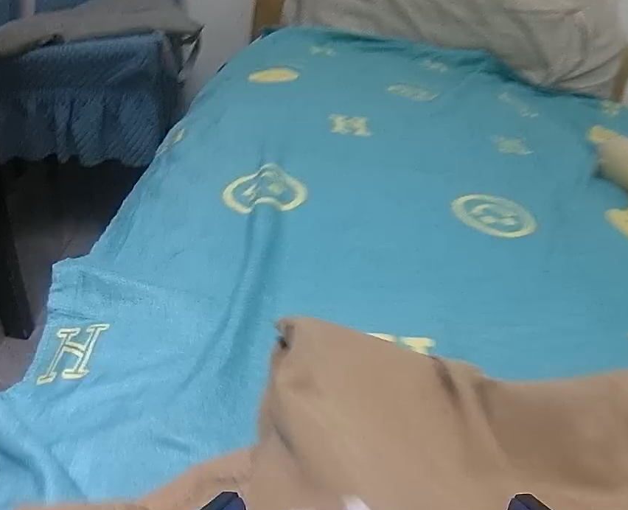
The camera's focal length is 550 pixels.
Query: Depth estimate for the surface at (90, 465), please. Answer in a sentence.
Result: Seen from the camera, the surface at (90, 465) lies at a depth of 22.4 cm.
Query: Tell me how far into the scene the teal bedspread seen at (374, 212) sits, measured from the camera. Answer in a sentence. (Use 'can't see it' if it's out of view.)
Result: The depth of the teal bedspread seen at (374, 212) is 45.7 cm.
